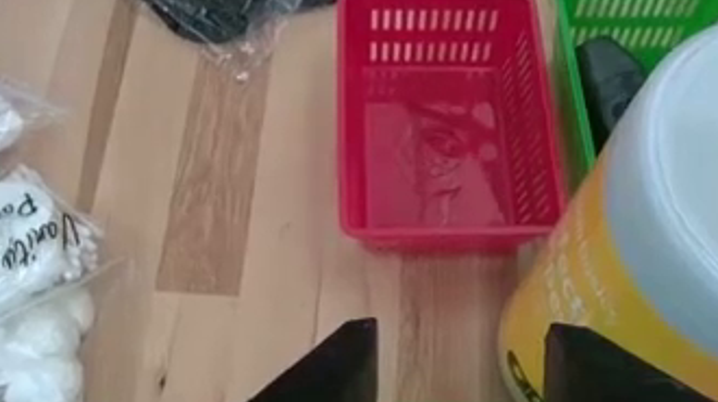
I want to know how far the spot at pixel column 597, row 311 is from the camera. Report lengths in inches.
9.0
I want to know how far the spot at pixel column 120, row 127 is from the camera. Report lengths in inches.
16.9
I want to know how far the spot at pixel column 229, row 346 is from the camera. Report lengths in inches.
14.7
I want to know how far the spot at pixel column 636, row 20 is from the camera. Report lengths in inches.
16.8
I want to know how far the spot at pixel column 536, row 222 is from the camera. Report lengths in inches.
14.7
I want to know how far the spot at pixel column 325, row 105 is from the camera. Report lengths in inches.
17.3
